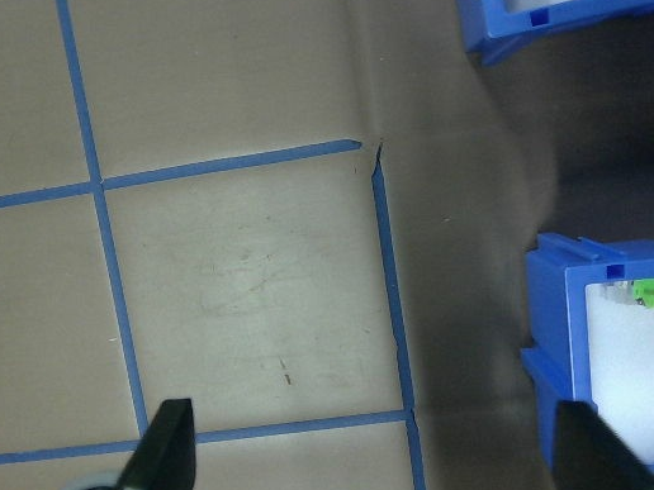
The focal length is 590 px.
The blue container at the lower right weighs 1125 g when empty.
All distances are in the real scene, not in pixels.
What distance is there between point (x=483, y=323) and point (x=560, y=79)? 20.9 cm
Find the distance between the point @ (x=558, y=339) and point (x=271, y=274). 23.3 cm
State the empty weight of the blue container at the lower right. 1125 g
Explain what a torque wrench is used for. A torque wrench is used to tighten a bolt or nut to a specific torque.
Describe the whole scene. A flat tan surface is divided into a grid by strips of blue tape. Blue plastic containers with white panels sit along the right side, one of them with something bright green at its edge. Dark gripper fingers reach in from the bottom of the view.
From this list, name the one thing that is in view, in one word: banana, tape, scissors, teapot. Tape
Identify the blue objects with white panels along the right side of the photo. Blue plastic bins or boxes
